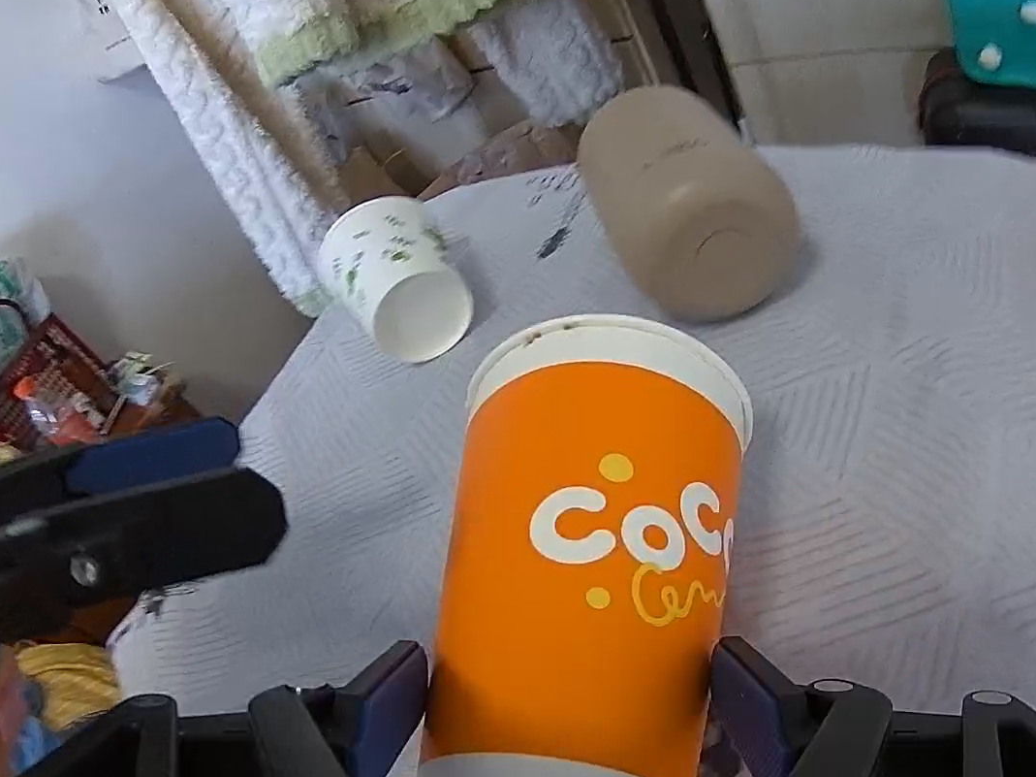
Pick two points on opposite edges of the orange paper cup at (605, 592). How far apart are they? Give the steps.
Real size ≈ 6.2 cm
Edges: (444, 571), (723, 609)
Size in the image = √((723 − 444)² + (609 − 571)²) = 282 px
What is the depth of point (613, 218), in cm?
28.0
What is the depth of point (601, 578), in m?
0.142
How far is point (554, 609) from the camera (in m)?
0.139
